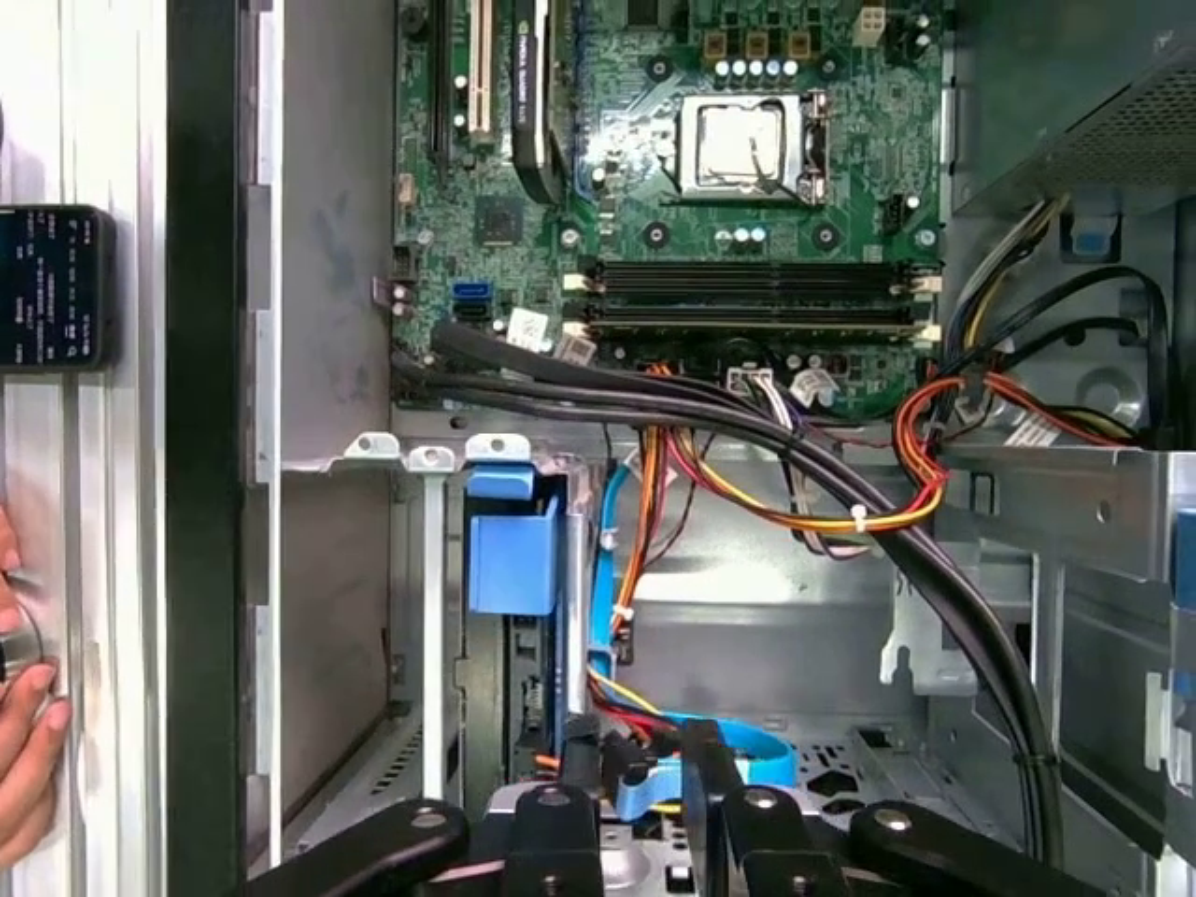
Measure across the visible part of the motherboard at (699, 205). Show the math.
Real size ~ 24.1 cm
Edges: (396, 200), (938, 210)
Size in pixels = sqrt((938 - 396)**2 + (210 - 200)**2) = 542 px
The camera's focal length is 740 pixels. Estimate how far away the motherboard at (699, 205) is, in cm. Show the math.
Depth = focal length * real size / size in pixels = 740 * 24.1 / 542 = 32.9 cm
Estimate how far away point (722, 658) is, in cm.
34.8
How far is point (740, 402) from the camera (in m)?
0.276
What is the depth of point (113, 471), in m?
0.367
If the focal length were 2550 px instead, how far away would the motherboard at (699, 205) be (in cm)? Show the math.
Depth = focal length * real size / size in pixels = 2550 * 24.1 / 542 = 113.4 cm
